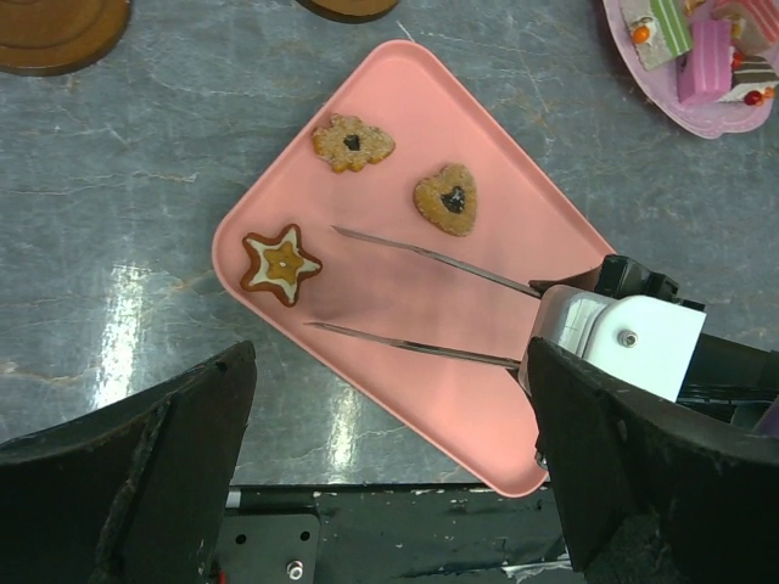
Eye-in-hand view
Seen from the wrist camera, is moving the pink tray located at [469, 408] toward the flower cookie located at [282, 264] a move to the right or to the left?
Left.
To place the heart cookie located at [444, 197] at the flower cookie located at [282, 264], which direction across the image would it travel, left or right?
Left.
Relative to the photo, should the pink tray located at [469, 408] be pushed down or up so it arrives at the heart cookie located at [444, 197]?
Up.
After a forward step of 30 centimeters, would the gripper's fingertips sit short of the flower cookie located at [282, 264]? (Y/N)
N.
Would a 10 centimeters forward shift leave the gripper's fingertips short of the pink tray located at [469, 408]? (Y/N)
N.
